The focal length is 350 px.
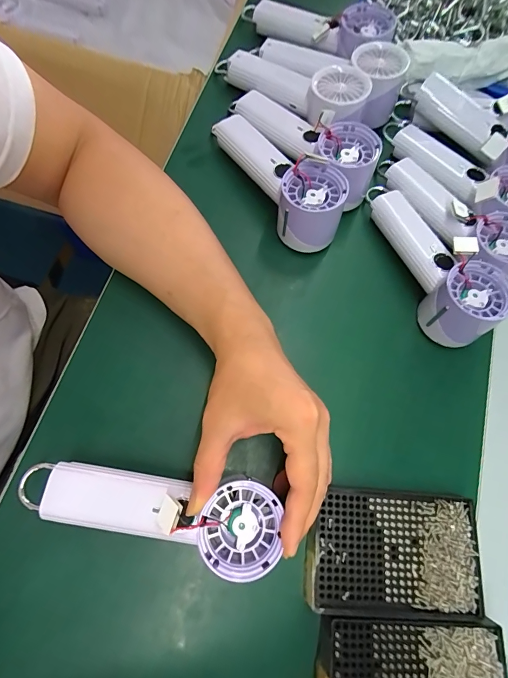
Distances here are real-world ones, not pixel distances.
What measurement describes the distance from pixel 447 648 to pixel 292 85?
21.50 inches

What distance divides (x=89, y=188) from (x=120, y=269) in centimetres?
7.1

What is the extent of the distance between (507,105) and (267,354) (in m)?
0.411

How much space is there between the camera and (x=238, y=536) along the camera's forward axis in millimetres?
250

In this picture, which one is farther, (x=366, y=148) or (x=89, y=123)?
(x=366, y=148)

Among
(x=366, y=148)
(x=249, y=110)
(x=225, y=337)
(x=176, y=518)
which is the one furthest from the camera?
(x=249, y=110)

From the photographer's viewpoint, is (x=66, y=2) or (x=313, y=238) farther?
(x=66, y=2)

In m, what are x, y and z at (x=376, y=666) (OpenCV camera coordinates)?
(0.093, 0.248, 0.264)

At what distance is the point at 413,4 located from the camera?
1.434 feet

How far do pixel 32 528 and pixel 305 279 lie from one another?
341mm

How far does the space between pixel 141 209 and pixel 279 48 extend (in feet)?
0.985

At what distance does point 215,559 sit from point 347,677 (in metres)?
0.141

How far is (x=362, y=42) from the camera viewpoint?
388 mm

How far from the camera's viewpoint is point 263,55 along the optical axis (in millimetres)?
432

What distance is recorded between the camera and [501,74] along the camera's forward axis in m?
0.418

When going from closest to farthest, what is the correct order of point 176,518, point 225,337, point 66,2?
point 176,518 < point 225,337 < point 66,2

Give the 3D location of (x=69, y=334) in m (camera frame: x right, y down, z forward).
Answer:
(-0.246, -0.005, 0.468)

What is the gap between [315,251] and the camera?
1.212ft

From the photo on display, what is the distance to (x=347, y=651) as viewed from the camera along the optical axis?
0.265 metres

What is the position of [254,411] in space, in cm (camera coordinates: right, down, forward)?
(0.0, 5.0, 24.0)

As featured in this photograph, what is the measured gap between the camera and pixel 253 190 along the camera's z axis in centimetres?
38.3

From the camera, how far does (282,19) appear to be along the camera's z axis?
436 millimetres

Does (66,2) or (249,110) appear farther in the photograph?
(66,2)
